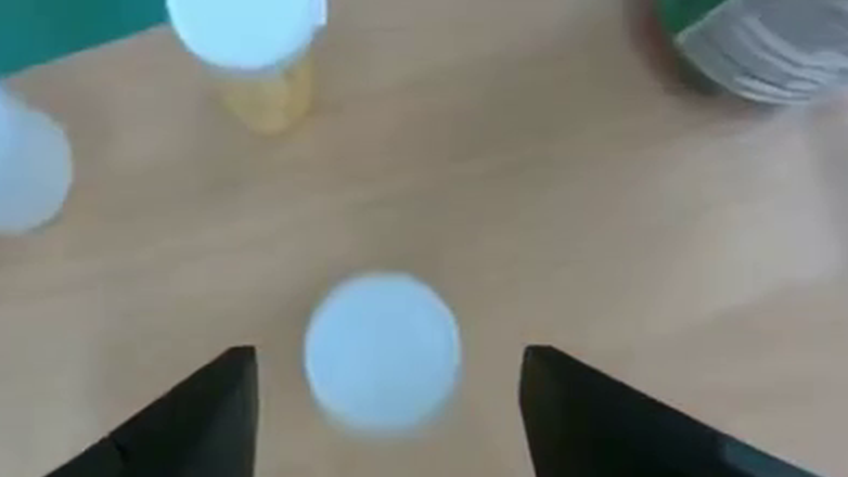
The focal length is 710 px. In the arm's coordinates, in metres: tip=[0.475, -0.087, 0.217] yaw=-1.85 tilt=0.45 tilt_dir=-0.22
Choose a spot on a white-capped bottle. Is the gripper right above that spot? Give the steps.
White-capped bottle: at (380, 350)
Spot straight below the gripper: (409, 383)
Error right in the picture: about -0.005 m
Error up in the picture: about 0.005 m
Picture right, in the arm's axes = (cos(yaw), sin(yaw)) = (cos(-1.85), sin(-1.85)) = (-0.276, -0.961)
Picture up, in the arm's axes = (-sin(yaw), cos(yaw)) = (0.961, -0.276)
Move = error right * picture right + error up * picture up = -0.005 * (-0.276, -0.961) + 0.005 * (0.961, -0.276) = (0.006, 0.003) m
Target = tip + move = (0.475, -0.087) + (0.006, 0.003) = (0.481, -0.084) m
Distance to move = sqrt(0.006^2 + 0.003^2) = 0.007 m
Lined up (within 0.02 m)? 0.007 < 0.02, so yes
